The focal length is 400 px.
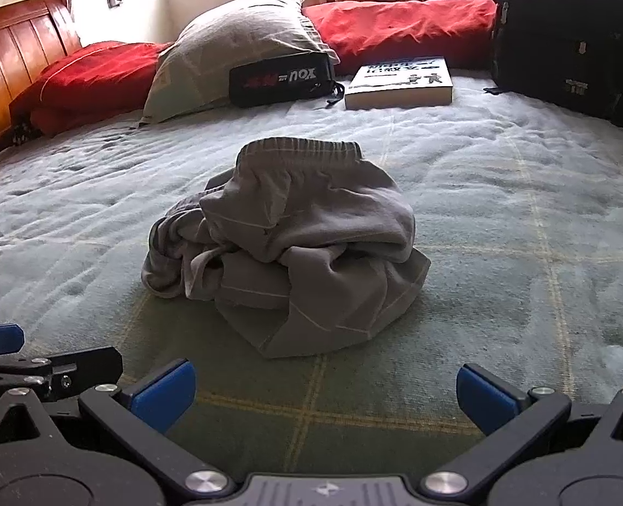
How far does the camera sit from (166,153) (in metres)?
0.631

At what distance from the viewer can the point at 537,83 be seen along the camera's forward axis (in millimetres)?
620

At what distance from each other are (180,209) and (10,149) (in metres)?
1.288

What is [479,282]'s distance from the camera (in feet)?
0.896

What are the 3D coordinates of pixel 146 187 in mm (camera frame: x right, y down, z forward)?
(-221, -88, 510)

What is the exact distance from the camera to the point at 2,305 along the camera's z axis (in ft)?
1.133

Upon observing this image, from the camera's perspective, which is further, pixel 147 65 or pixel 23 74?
pixel 23 74

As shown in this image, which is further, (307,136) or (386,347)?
(307,136)

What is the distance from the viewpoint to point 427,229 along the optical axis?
0.328 meters

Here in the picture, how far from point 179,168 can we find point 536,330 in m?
0.484

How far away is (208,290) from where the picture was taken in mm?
242

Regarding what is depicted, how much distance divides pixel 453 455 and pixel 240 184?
7.88 inches

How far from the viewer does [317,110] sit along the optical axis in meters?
0.663

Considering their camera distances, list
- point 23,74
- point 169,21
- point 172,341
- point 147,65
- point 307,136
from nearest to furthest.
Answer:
point 172,341 < point 307,136 < point 147,65 < point 23,74 < point 169,21

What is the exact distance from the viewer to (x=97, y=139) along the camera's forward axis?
81.5 centimetres

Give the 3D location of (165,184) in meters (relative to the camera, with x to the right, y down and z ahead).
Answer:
(-0.192, -0.092, 0.507)

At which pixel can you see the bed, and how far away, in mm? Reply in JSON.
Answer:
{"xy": [559, 234], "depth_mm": 304}

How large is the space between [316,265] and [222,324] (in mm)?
97

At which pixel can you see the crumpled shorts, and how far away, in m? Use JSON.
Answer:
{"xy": [287, 251], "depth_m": 0.238}
